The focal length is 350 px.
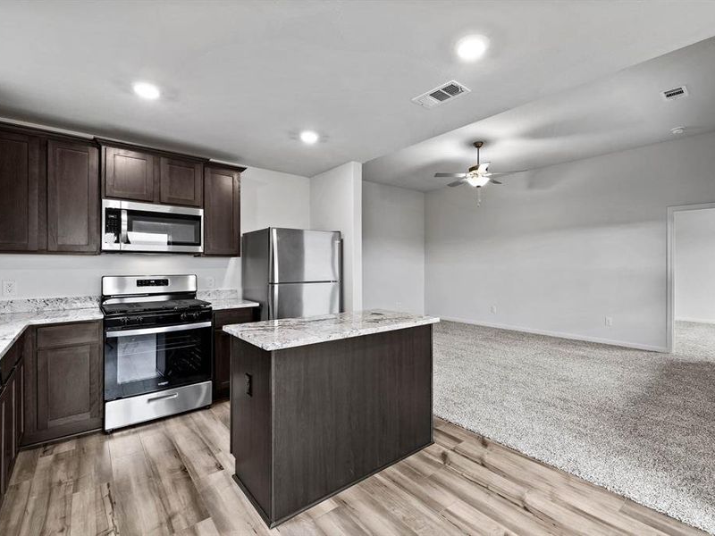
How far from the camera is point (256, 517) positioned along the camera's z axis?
183cm

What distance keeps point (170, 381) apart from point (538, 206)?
5.91 metres

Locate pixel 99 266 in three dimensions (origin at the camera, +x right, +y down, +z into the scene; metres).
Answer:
(-2.44, -0.01, 3.49)

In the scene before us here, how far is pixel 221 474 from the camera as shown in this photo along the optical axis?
2.22m

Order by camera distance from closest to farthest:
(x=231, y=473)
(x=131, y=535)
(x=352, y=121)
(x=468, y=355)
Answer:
(x=131, y=535) → (x=231, y=473) → (x=352, y=121) → (x=468, y=355)

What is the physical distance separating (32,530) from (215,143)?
3174 mm

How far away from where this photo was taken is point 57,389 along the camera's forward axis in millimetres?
2679

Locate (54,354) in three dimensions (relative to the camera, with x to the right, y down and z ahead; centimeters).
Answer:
(-217, 62, 266)

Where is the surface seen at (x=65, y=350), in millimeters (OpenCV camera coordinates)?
(-2126, 604, 2694)

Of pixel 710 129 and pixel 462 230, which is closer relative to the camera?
pixel 710 129

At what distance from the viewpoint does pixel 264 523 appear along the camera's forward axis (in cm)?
179

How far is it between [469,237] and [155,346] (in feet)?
19.2

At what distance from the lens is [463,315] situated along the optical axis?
7.25 m

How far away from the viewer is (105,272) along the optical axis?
11.5 ft

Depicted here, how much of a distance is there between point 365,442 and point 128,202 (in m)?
2.88

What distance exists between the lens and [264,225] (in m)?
4.60

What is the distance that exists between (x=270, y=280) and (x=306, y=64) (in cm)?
207

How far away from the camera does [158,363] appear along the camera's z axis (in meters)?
3.04

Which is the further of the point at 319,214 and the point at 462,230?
the point at 462,230

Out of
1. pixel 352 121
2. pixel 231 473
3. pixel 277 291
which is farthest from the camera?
pixel 277 291

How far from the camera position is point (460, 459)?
2.29 metres

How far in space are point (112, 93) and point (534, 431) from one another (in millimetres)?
3982

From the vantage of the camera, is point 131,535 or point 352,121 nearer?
point 131,535
